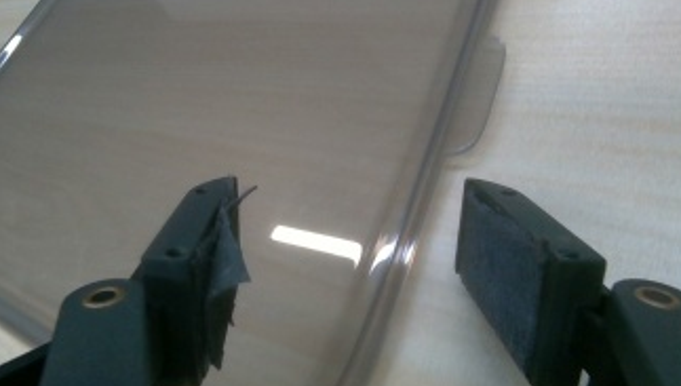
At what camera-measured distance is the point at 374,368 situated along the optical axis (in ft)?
0.331

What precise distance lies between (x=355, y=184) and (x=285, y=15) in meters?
0.101

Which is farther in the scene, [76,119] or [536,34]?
[76,119]

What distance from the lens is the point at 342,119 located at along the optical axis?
0.160 meters

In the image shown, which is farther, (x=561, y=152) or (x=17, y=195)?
(x=17, y=195)

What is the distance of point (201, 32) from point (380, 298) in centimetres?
16.8

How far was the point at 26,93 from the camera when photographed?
0.260 meters

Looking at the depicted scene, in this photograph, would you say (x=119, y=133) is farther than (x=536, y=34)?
Yes

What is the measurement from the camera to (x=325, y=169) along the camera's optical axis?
0.489ft

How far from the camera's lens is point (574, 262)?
6.9 centimetres

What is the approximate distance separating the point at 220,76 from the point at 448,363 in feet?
0.486

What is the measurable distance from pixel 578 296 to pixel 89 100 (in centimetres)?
23.8

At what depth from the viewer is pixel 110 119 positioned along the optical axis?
0.704 feet

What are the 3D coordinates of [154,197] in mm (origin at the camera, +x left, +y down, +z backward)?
(75, 2, -179)

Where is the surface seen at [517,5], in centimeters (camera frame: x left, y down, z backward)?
(-6.0, -6.4, -15.7)

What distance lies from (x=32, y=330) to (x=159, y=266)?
5.88 inches

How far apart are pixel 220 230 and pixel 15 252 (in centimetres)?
17.6

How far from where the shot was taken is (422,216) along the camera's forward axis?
0.121 meters

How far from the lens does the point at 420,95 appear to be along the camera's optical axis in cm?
15.4

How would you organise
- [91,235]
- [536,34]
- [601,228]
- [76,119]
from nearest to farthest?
[601,228]
[536,34]
[91,235]
[76,119]

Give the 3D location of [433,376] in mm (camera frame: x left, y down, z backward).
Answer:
(-23, 45, -116)

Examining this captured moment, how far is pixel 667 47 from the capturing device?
131 millimetres

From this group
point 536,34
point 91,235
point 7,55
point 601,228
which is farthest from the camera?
point 7,55
